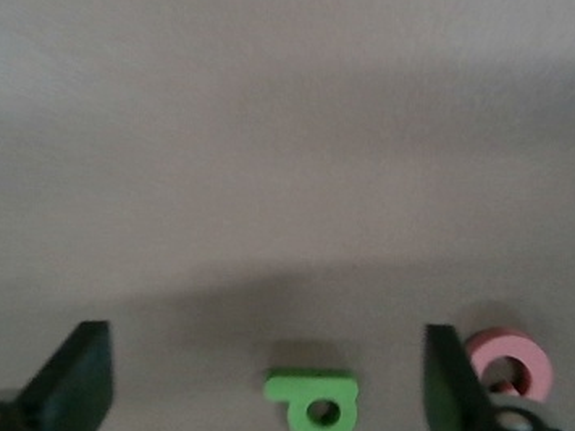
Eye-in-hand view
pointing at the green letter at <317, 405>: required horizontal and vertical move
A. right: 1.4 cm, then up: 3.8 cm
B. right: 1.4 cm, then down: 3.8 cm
B
